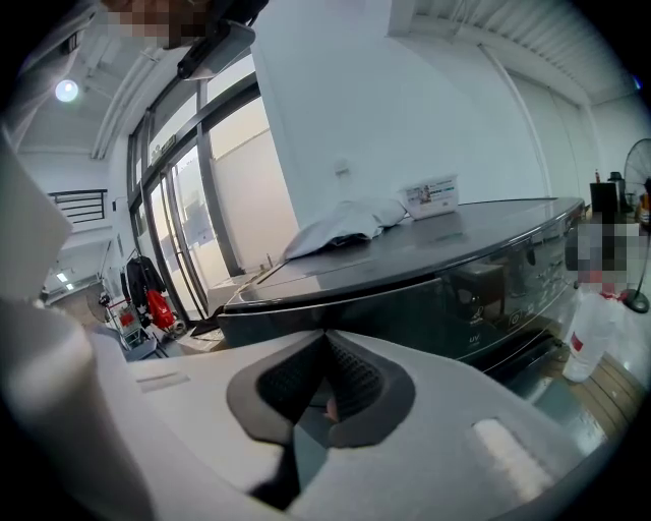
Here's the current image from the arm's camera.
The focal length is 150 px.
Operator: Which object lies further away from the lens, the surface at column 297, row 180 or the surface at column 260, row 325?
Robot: the surface at column 297, row 180
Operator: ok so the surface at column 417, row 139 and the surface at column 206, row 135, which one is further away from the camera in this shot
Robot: the surface at column 206, row 135
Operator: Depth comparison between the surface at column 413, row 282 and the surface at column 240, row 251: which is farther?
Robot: the surface at column 240, row 251
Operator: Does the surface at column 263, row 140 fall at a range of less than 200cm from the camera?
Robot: yep
